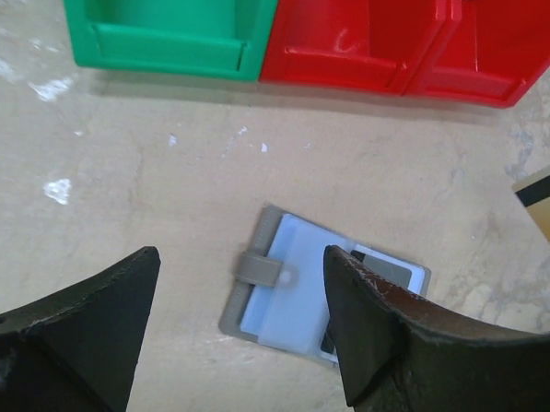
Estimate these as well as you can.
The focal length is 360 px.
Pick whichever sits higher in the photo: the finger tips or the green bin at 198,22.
The green bin at 198,22.
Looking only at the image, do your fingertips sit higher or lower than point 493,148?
Lower.
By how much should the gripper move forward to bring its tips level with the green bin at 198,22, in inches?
Around 7.9 in.
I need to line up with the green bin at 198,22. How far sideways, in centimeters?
3.7 cm to the left.
